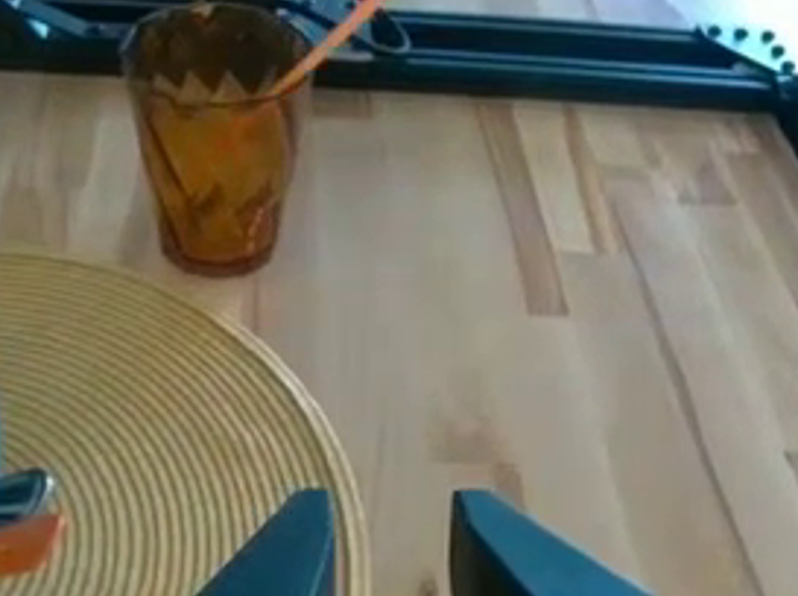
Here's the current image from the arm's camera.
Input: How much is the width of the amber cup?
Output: 7.3cm wide.
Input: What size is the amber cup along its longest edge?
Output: 12.9cm end to end.
